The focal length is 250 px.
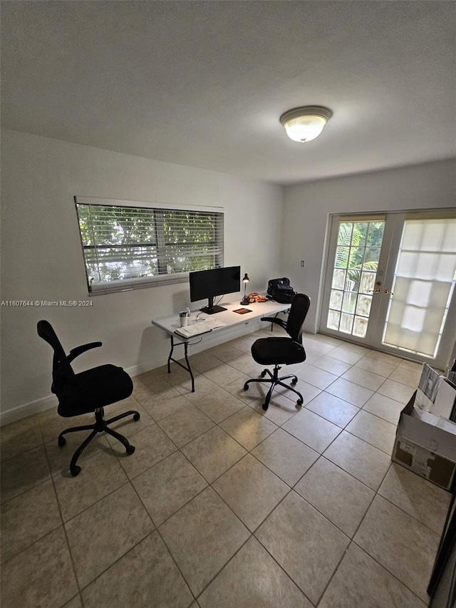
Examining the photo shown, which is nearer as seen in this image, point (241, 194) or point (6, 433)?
point (6, 433)

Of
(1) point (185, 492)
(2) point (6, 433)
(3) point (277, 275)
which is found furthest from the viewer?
(3) point (277, 275)

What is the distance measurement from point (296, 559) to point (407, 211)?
11.6 ft

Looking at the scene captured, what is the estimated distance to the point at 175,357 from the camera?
128 inches

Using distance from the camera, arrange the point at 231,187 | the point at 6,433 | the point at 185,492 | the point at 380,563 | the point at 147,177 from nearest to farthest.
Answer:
the point at 380,563, the point at 185,492, the point at 6,433, the point at 147,177, the point at 231,187

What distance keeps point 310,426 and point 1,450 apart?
2.51 meters

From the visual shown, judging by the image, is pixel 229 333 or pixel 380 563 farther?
pixel 229 333

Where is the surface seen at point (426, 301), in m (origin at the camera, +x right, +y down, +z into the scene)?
(2.45, -0.04, 3.03)

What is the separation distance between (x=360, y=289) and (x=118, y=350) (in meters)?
3.35

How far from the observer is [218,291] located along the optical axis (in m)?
3.17

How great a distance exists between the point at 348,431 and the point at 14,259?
313 centimetres

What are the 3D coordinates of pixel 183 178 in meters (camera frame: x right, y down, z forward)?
(-0.52, -1.46, 2.86)

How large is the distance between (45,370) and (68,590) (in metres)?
1.67

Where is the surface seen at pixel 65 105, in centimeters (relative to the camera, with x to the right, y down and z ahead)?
(-98, -121, 149)

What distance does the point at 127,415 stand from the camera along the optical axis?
215 cm

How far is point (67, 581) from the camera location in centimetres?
120

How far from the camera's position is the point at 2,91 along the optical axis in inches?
52.1

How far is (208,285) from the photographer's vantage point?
3.05 metres

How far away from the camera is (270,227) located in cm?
405

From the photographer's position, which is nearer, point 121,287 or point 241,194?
point 121,287

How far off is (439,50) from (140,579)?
2776 mm

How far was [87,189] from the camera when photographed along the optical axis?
2.25 m

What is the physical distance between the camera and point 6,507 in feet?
4.99
